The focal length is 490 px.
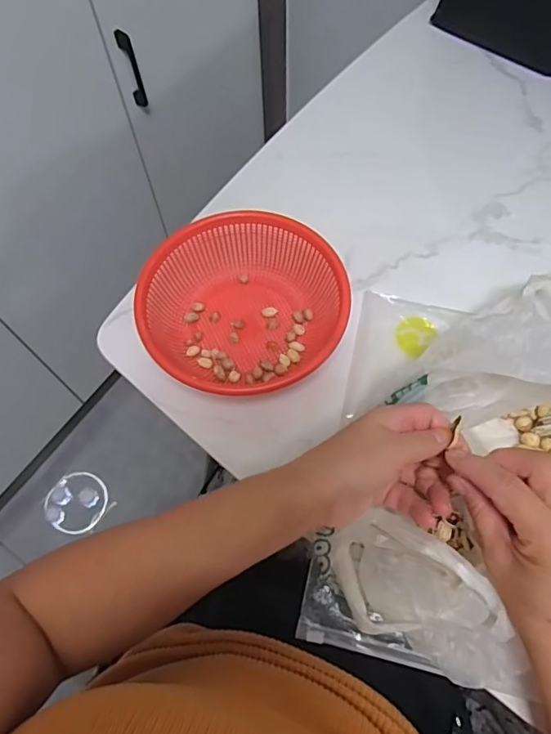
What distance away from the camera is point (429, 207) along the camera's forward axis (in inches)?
21.02

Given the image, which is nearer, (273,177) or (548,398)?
(548,398)

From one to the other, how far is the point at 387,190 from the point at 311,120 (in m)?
0.139

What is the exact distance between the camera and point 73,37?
69.4 centimetres

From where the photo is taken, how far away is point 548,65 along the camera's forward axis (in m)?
0.602

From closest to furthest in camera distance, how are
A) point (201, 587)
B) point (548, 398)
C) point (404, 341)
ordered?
point (201, 587) → point (548, 398) → point (404, 341)

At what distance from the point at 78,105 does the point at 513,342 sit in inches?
29.60

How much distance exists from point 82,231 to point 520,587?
35.75 inches

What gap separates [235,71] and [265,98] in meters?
0.131

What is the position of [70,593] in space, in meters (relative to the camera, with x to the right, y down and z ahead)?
(-0.122, 0.134, 0.293)

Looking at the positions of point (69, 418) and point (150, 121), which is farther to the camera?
point (69, 418)

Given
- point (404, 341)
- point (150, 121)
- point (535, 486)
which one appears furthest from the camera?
point (150, 121)

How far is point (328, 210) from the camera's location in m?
0.536

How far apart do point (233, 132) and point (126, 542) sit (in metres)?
1.016

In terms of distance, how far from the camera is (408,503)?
1.102 feet

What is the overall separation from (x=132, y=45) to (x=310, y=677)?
0.862m

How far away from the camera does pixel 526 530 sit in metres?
0.278

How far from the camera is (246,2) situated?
3.048 ft

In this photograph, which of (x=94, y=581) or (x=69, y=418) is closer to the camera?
(x=94, y=581)

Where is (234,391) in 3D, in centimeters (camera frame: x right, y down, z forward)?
(-3.2, 2.0, 38.7)

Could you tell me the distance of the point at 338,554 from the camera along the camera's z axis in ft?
1.109

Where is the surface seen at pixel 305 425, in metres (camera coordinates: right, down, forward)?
(0.026, 0.051, 0.430)

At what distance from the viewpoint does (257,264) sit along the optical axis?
19.03 inches
